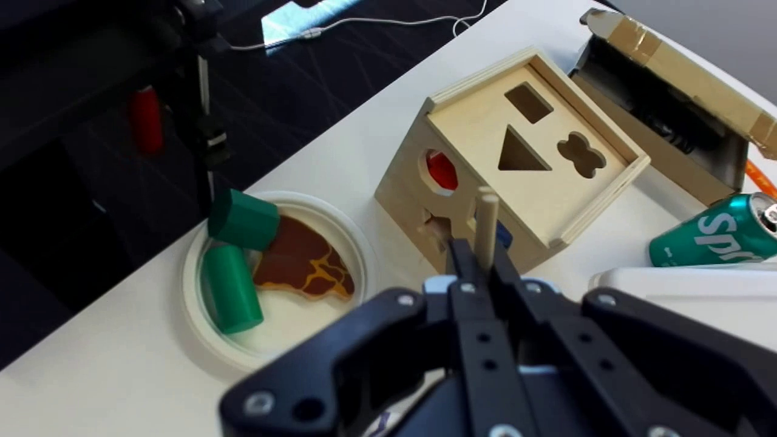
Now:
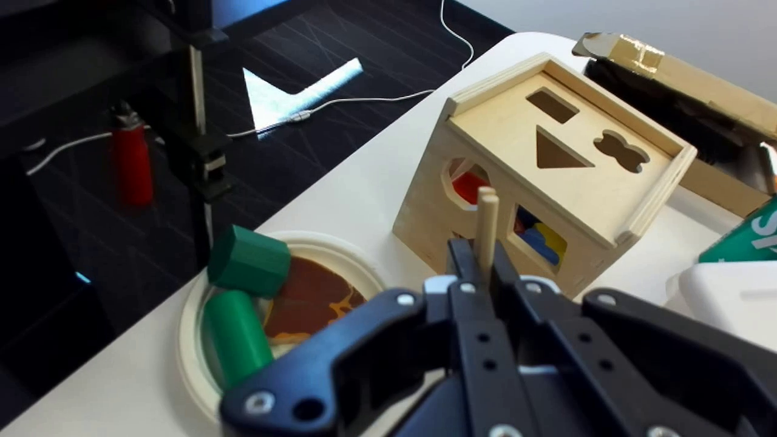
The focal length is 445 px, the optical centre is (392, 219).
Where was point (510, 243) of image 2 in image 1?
[469, 226]
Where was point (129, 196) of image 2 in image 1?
[140, 145]
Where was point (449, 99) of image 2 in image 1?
[429, 99]
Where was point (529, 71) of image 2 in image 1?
[513, 67]
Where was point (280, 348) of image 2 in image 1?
[265, 294]
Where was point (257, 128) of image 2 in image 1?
[266, 43]
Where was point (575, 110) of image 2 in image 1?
[550, 108]
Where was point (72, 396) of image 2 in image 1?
[97, 319]
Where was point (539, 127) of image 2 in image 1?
[510, 127]
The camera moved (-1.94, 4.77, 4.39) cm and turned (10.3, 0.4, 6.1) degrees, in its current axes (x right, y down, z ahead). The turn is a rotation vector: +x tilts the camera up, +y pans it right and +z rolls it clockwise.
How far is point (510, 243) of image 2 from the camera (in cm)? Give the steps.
In image 1: (469, 226)
Lens distortion: small
With the camera's turn undone = (469, 226) rotated by (-10.3, -0.4, -6.1) degrees = (472, 299)
Shift in y = 299 - 243 = 56 px
Pixels from centre = 299 - 219 = 80 px
Depth = (focal length * move down - pixels from centre * move ahead) / shift = (445 * 4.77 - 80 * 4.39) / 56 = (2122.65 - 351.2) / 56 = 1771.45 / 56 = 31.6 cm
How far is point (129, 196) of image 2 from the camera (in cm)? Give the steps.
In image 1: (140, 145)
Lens distortion: small
With the camera's turn undone = (140, 145) rotated by (-10.3, -0.4, -6.1) degrees = (136, 253)
Shift in y = 253 - 196 = 57 px
Pixels from centre = 253 - 219 = 34 px
Depth = (focal length * move down - pixels from centre * move ahead) / shift = (445 * 4.77 - 34 * 4.39) / 57 = (2122.65 - 149.26) / 57 = 1973.39 / 57 = 34.6 cm
